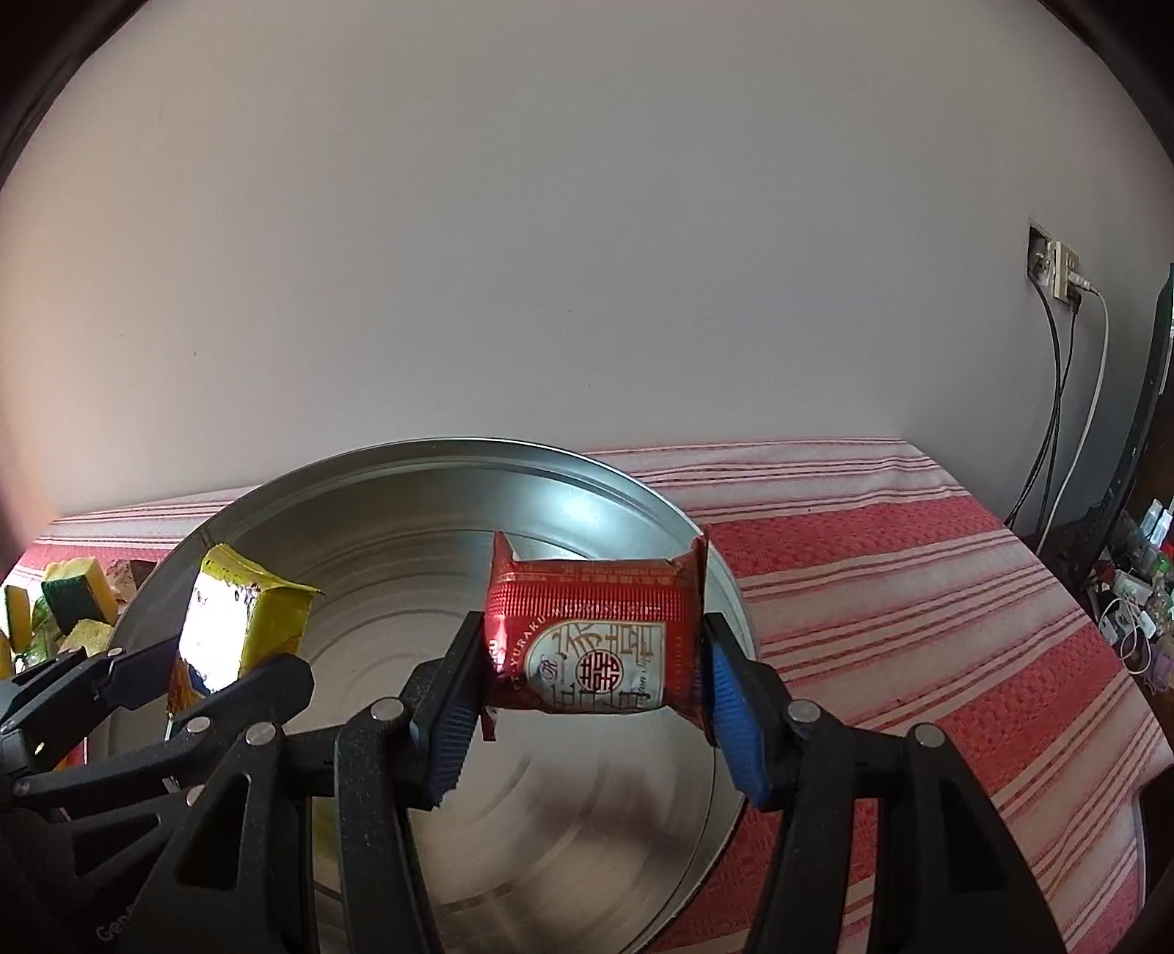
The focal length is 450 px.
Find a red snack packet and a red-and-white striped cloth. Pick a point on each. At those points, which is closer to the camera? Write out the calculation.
Red snack packet: pixel (577, 634), depth ≈ 9.9 cm
Red-and-white striped cloth: pixel (899, 607), depth ≈ 21.0 cm
Compare the depths: 9.9 < 21.0
Answer: red snack packet
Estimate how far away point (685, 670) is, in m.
0.10
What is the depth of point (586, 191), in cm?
26.0
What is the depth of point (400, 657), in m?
0.19
